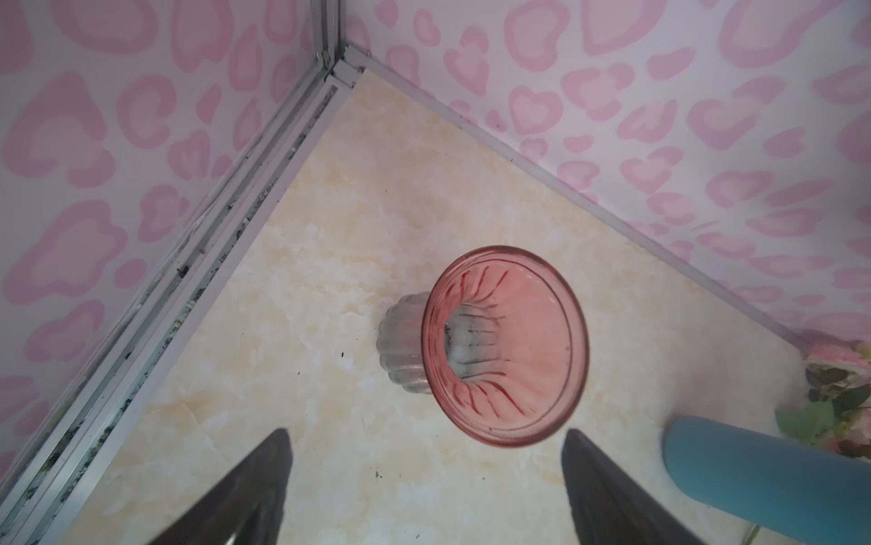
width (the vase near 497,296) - 9.9 cm.
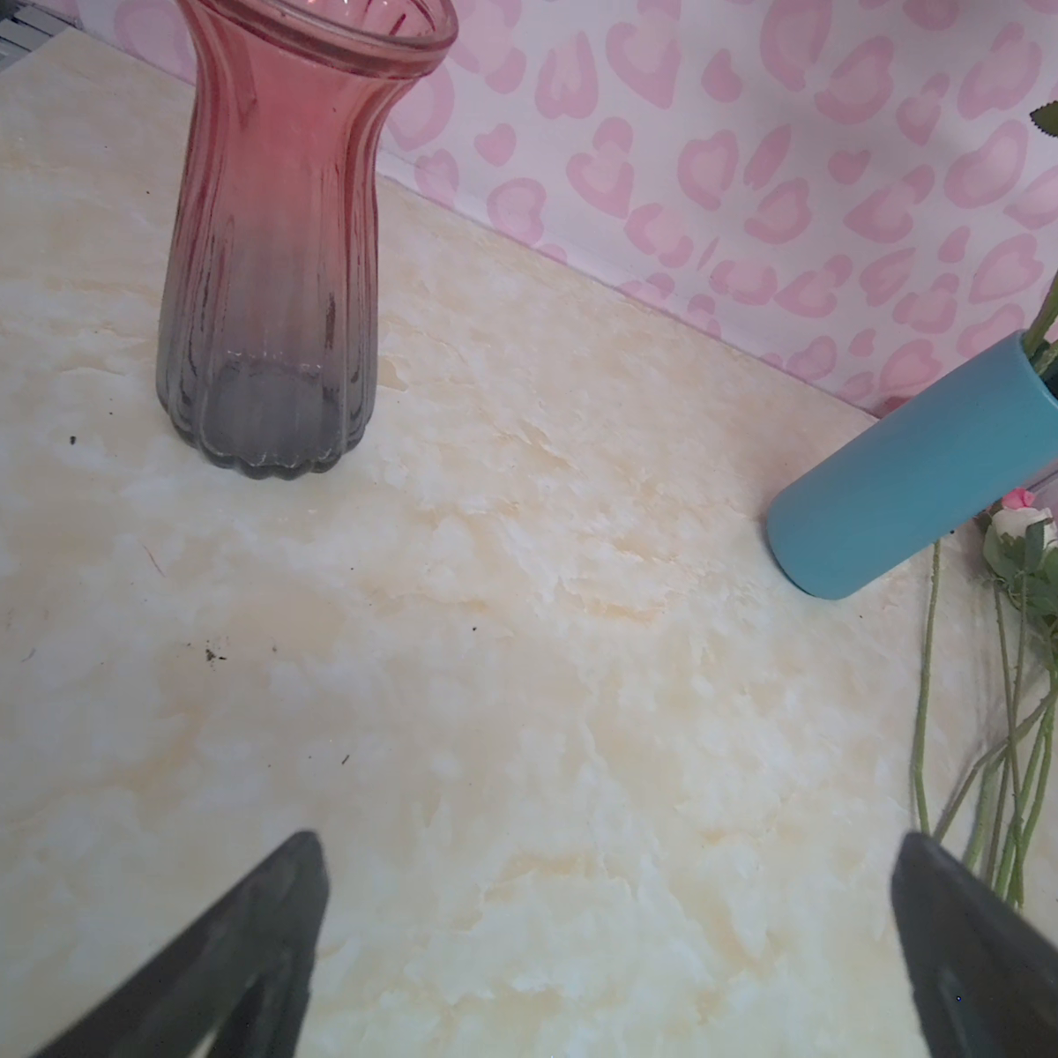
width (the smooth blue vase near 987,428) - 8.5 cm.
